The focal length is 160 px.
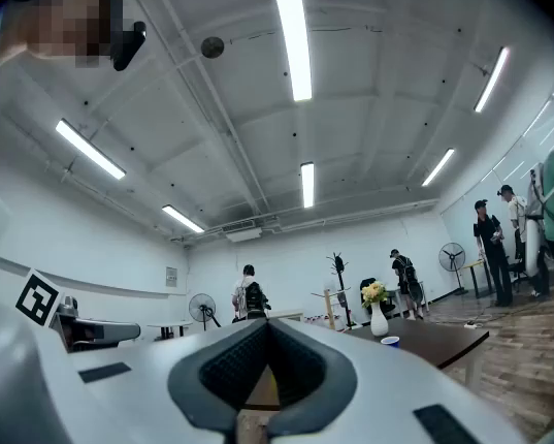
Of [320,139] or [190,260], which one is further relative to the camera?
[190,260]

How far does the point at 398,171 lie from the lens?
12.436 feet

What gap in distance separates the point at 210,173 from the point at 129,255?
8.271 feet

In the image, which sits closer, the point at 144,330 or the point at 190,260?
the point at 144,330

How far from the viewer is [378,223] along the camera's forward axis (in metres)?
3.961

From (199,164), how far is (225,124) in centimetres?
87.0

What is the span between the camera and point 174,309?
3.297m

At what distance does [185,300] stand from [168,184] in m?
3.283

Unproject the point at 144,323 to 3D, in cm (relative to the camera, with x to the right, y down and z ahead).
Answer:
(-293.4, 217.6, 233.6)

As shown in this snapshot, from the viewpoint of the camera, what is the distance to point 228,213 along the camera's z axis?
13.086 ft

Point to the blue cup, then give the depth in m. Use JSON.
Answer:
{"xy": [390, 340], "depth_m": 0.432}

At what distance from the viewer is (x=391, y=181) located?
13.698ft

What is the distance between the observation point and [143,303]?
2523 millimetres

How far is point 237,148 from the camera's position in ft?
8.378

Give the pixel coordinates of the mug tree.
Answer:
(331,309)

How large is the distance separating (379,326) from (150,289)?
4.255 m

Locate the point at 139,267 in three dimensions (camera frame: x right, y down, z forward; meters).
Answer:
(-3.104, 0.962, 2.702)

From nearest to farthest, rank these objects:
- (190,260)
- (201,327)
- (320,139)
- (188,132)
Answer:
(188,132), (320,139), (201,327), (190,260)

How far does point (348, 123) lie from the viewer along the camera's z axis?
260.9cm
